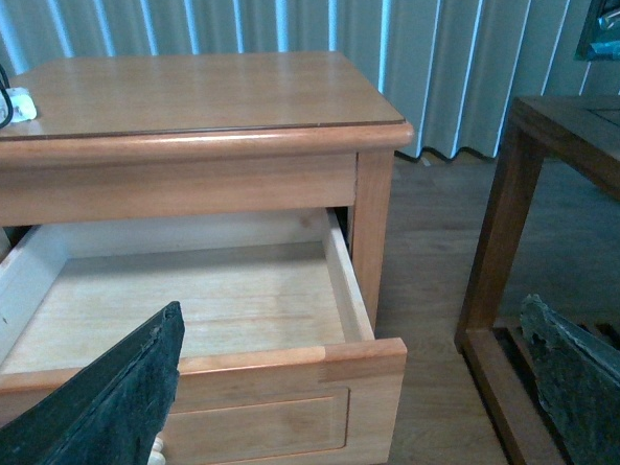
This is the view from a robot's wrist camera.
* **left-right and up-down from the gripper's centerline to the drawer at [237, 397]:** 58 mm left, then 173 mm down
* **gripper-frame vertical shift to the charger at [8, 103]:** 28 mm down
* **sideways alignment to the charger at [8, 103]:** 288 mm left
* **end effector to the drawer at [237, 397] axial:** 104 mm
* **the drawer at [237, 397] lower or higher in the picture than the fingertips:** lower
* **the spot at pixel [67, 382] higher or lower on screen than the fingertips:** lower
